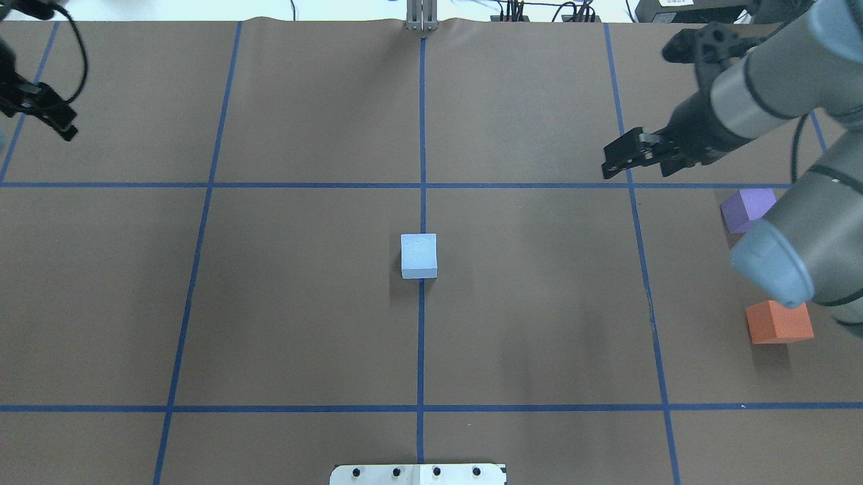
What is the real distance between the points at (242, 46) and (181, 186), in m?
0.340
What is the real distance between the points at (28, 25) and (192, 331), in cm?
49.5
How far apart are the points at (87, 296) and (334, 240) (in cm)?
43.1
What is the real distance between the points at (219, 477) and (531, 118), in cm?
83.7
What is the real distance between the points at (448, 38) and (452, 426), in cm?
78.5
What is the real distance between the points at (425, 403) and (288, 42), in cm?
80.2
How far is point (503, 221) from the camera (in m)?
0.877
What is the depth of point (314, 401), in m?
0.759
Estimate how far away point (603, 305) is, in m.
0.821
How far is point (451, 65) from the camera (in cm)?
100.1
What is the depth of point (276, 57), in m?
1.001
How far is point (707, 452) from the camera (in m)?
0.740
